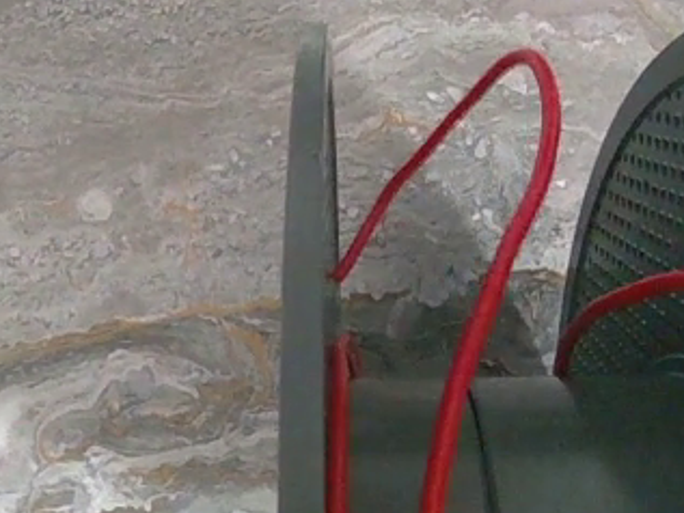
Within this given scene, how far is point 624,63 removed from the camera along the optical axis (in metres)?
0.241

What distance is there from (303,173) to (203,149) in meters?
0.170

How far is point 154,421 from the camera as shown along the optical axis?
25.5 centimetres

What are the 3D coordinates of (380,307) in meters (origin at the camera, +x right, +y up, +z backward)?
(0.011, -0.015, -0.249)

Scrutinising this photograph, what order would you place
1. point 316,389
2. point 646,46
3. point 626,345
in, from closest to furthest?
1. point 316,389
2. point 626,345
3. point 646,46

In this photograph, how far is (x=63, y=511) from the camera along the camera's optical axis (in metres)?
0.258

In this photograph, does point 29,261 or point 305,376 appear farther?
point 29,261

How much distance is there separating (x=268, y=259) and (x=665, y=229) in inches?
4.60

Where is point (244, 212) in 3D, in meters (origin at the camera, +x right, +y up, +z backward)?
(-0.029, 0.013, -0.249)

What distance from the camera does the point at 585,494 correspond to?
0.142 m

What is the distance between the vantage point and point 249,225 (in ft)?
0.817

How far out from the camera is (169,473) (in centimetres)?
25.6

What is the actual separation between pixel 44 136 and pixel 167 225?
0.150 ft

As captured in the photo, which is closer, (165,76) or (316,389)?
(316,389)

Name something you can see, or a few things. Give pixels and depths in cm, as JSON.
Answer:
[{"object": "hub", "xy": [596, 498], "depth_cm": 14.1}]

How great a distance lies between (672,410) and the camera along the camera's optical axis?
0.155m

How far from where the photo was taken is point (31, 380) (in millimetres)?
256

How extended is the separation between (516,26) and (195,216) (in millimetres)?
106
